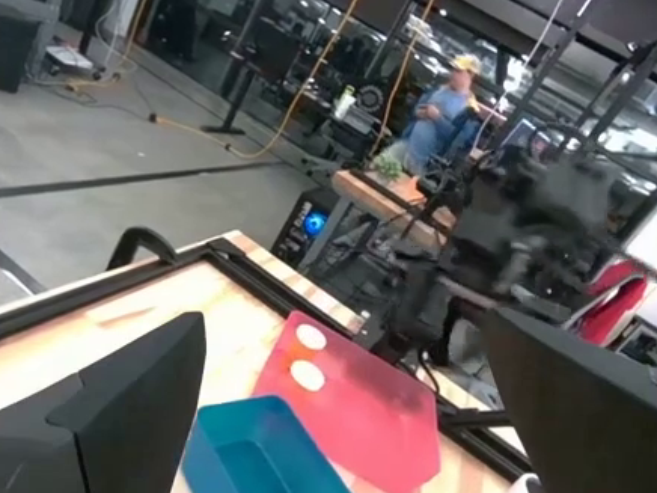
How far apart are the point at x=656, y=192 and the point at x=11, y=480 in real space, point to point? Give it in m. 5.19 meters
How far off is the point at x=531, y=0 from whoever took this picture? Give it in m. 4.14 meters
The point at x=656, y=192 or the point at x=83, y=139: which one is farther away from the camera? the point at x=656, y=192
